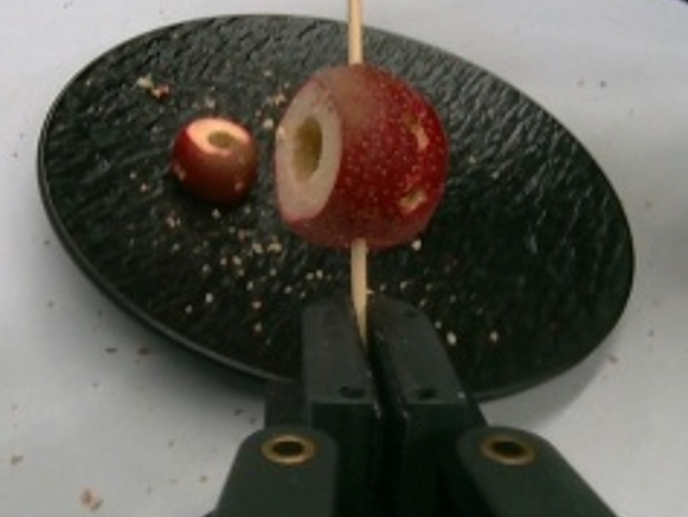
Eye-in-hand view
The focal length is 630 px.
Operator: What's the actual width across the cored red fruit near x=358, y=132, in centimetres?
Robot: 2.5 centimetres
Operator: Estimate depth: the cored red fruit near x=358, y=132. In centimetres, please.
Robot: 7.9 centimetres
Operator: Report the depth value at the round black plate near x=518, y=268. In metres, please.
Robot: 0.217 metres
